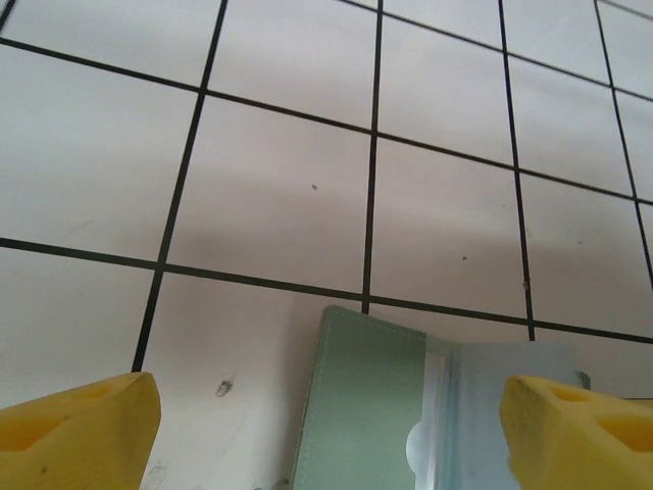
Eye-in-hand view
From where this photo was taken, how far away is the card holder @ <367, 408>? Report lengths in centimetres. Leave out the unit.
18.8
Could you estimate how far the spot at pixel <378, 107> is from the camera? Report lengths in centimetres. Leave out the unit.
24.7
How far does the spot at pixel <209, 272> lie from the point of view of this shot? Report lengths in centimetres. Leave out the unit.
18.8
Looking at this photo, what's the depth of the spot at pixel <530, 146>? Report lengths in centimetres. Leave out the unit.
27.2
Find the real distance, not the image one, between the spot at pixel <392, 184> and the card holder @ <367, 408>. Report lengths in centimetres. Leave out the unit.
12.1
